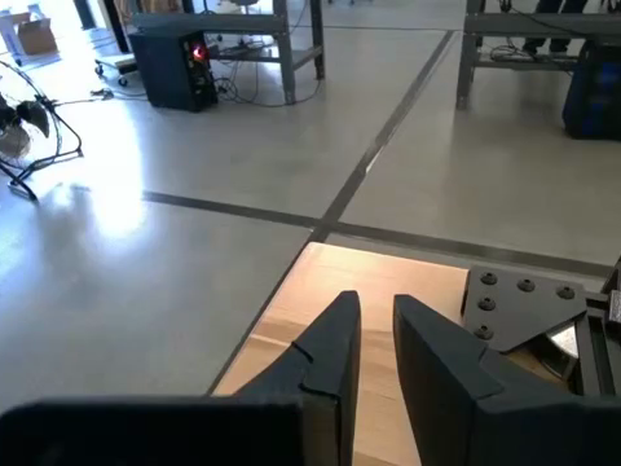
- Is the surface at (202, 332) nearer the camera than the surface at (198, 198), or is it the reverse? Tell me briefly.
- The surface at (202, 332).
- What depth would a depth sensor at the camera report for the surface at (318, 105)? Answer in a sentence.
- The surface at (318, 105) sits about 2.13 m away.
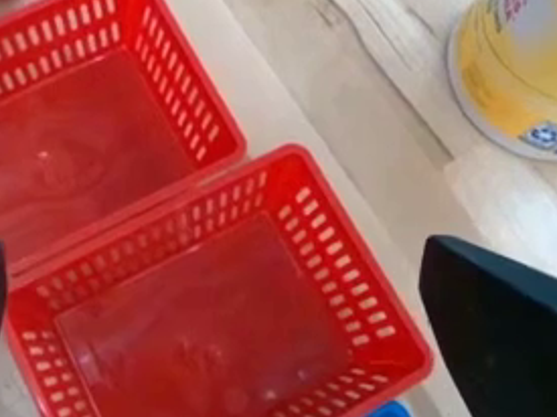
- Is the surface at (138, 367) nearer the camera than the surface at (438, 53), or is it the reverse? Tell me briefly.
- The surface at (138, 367).
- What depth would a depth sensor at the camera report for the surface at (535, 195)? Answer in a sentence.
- The surface at (535, 195) sits about 0.38 m away.
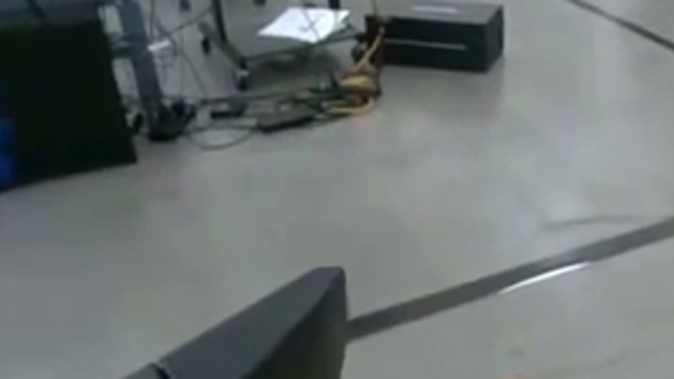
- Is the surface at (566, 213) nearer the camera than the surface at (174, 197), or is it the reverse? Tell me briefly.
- The surface at (566, 213).
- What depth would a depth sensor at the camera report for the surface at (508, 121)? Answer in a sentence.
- The surface at (508, 121) sits about 2.68 m away.
